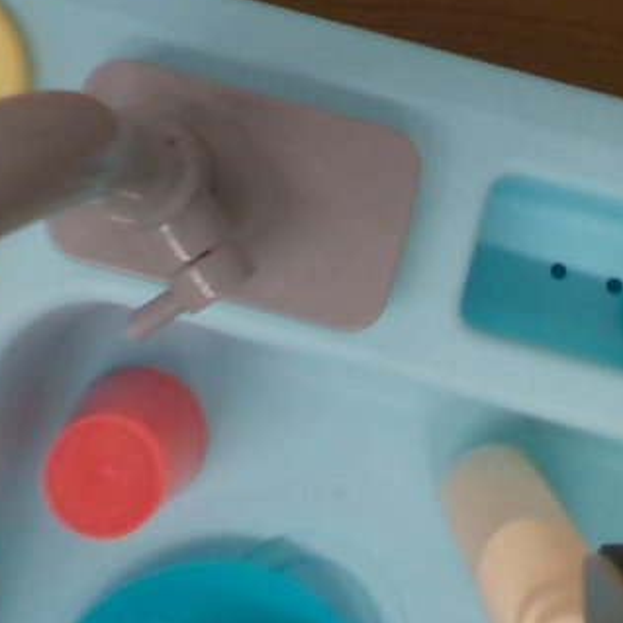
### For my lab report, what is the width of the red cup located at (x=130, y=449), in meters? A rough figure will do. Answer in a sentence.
The width of the red cup located at (x=130, y=449) is 0.03 meters.

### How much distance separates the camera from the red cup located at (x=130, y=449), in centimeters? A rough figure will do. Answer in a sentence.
The distance from the camera to the red cup located at (x=130, y=449) is 30 centimeters.

